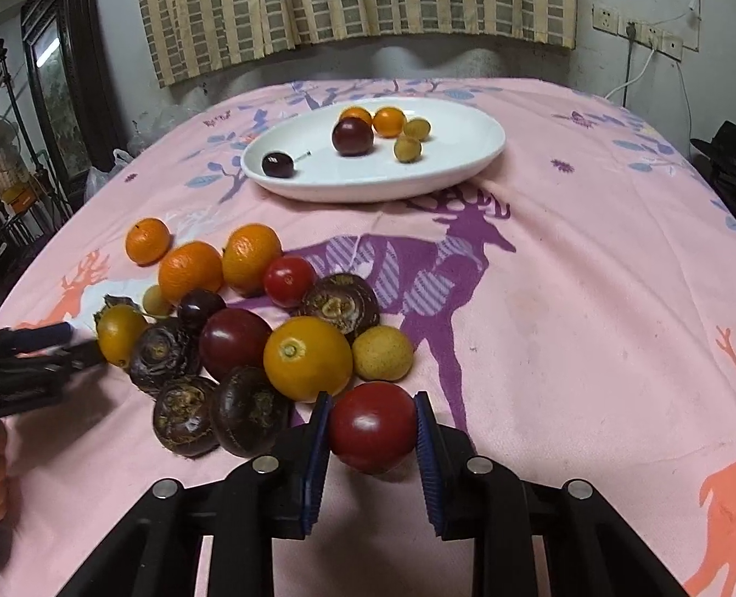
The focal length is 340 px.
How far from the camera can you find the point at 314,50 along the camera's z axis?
2.898ft

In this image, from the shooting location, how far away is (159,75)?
913 mm

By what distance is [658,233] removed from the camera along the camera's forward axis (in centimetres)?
19.6

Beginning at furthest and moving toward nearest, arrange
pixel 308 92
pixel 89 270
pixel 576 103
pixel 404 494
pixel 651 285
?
pixel 308 92 > pixel 576 103 > pixel 89 270 > pixel 651 285 > pixel 404 494

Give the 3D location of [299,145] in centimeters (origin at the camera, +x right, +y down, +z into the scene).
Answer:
(-7.8, -17.8, 35.6)

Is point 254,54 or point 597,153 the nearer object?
point 597,153

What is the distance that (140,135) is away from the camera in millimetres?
1150

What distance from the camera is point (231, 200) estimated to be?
29.7 cm

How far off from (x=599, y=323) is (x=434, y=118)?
305mm

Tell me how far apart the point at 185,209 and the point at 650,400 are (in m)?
0.406

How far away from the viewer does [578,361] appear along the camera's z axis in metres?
0.143

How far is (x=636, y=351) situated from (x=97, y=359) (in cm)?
31.9

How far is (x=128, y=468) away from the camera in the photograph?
12.8cm

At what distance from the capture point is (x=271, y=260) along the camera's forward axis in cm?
18.7

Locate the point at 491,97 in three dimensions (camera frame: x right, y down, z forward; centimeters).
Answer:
(19.1, -32.0, 43.9)

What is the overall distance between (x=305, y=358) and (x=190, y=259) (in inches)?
4.58

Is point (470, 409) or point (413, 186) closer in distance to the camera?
point (470, 409)

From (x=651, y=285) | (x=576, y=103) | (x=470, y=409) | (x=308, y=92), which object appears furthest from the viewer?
(x=308, y=92)

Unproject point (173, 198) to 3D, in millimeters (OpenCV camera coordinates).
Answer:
(-225, -119, 333)

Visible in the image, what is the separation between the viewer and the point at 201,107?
3.595 ft

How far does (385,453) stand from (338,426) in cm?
1.8

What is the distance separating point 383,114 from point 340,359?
0.302 m

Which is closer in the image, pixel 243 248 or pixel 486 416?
pixel 486 416
